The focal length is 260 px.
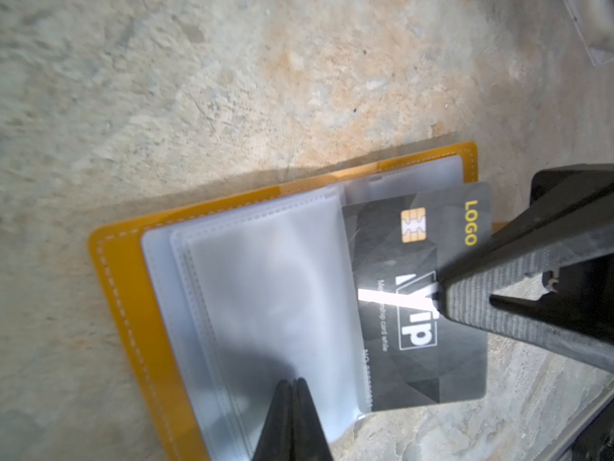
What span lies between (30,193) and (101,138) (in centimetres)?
2.1

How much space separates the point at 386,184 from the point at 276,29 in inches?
2.57

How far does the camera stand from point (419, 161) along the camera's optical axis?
0.393 feet

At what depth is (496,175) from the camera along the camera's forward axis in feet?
0.50

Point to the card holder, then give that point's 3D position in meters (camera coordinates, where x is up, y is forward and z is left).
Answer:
[122,279], at (-0.013, 0.070, 0.053)

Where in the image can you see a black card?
(425, 375)

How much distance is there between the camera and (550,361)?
214 millimetres

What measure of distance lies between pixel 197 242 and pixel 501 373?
21.5 cm

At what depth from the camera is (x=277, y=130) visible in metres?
0.09

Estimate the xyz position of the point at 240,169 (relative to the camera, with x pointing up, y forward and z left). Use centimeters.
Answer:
(1.8, 8.5, 2.2)

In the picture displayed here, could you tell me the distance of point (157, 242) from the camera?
0.07 metres

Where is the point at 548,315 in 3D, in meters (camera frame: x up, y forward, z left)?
(-0.029, 0.097, -0.088)

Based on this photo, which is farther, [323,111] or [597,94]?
[597,94]

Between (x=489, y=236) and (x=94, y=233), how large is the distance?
13.2cm

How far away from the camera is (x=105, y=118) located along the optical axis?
0.220ft

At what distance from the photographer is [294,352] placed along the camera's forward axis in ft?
0.31

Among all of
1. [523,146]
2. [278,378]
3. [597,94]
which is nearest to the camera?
[278,378]

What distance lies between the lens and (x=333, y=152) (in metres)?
0.10

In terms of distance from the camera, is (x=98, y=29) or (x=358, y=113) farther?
(x=358, y=113)
